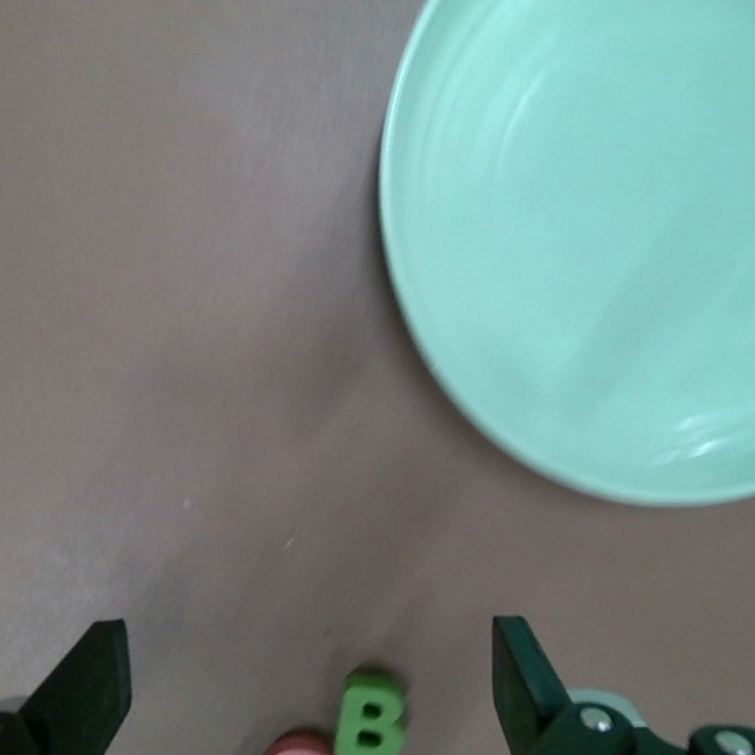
1. If you want to line up with the mint green plate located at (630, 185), is it a left or a right move? Reply in plain English.
The answer is right.
2. Would the hand remain short of the mint green plate following a 0.03 meters forward move along its axis? Return a boolean.
true
3. vertical offset of the mint green plate from the tool axis in the end effector's frame (m)? Reply in plain English.
Around 0.12 meters up, I think.
